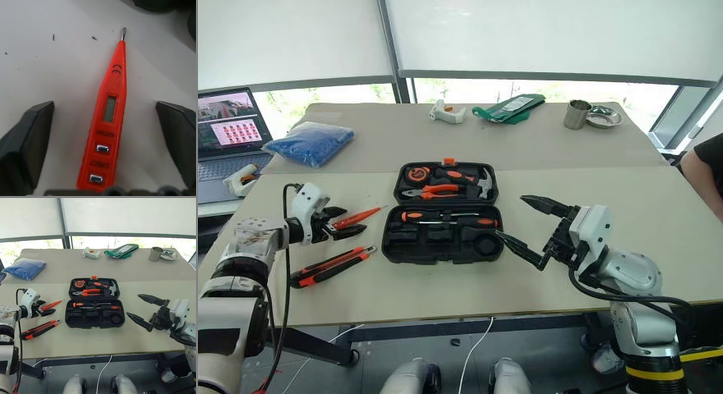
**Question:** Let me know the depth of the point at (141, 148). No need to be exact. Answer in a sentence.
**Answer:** The range from the camera to the point at (141, 148) is 0.09 m.

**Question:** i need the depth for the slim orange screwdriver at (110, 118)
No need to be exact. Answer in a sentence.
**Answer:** The picture puts the slim orange screwdriver at (110, 118) at a depth of 0.09 m.

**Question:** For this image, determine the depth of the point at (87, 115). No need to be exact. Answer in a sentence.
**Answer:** In this image, the depth of the point at (87, 115) is roughly 0.10 m.

